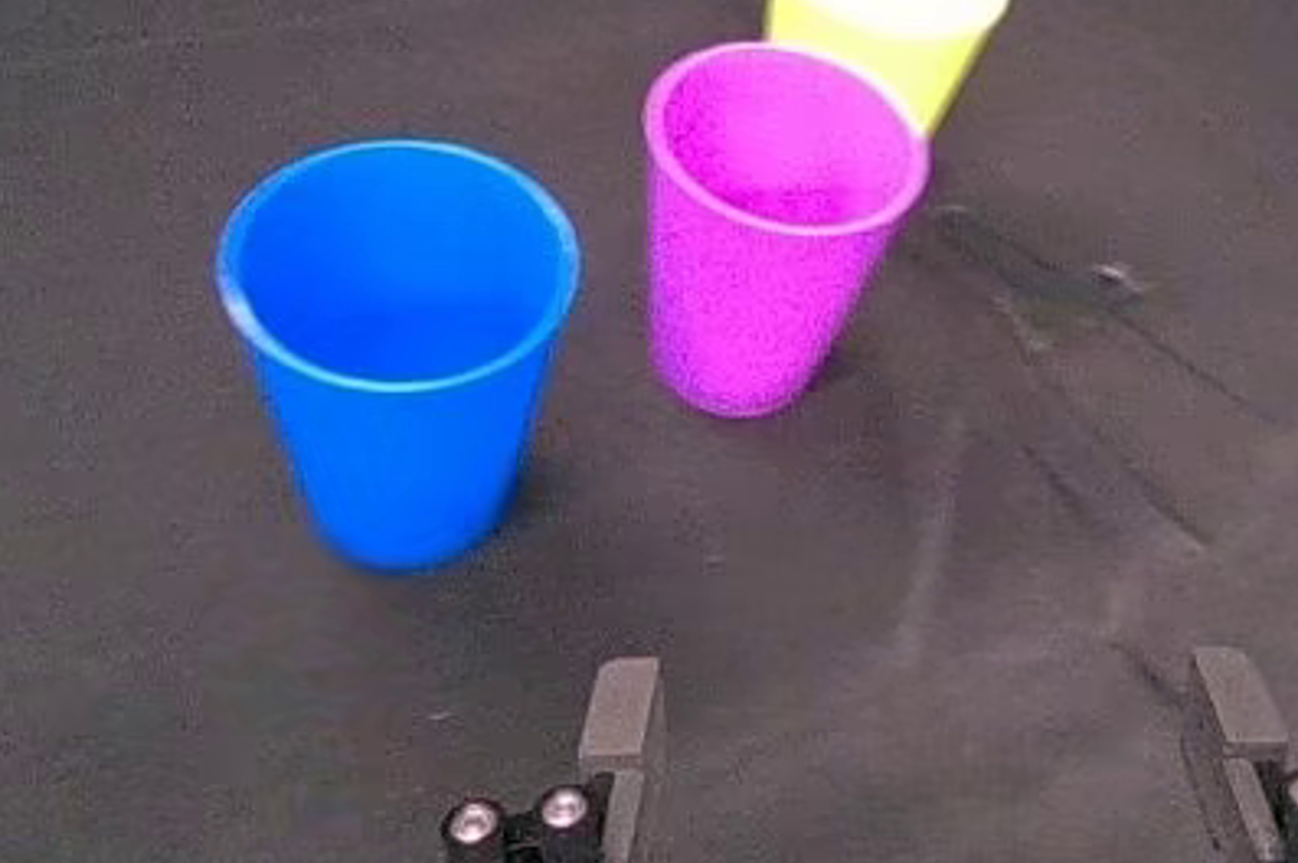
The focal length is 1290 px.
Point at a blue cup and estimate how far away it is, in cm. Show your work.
Position in the image: (397, 276)
Edge pixels: (347, 147), (501, 508)
Apparent size = sqrt((501 - 347)^2 + (508 - 147)^2) = 392 px
Physical size ≈ 8.5 cm
Depth = focal length * physical size / apparent size = 1290 * 8.5 / 392 = 28.0 cm
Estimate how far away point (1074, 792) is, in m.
0.29
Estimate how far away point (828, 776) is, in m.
0.28
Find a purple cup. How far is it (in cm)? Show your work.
Position in the image: (789, 165)
Edge pixels: (783, 45), (794, 402)
Apparent size = sqrt((794 - 783)^2 + (402 - 45)^2) = 357 px
Physical size ≈ 9.2 cm
Depth = focal length * physical size / apparent size = 1290 * 9.2 / 357 = 33.2 cm
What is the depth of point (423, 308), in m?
0.29
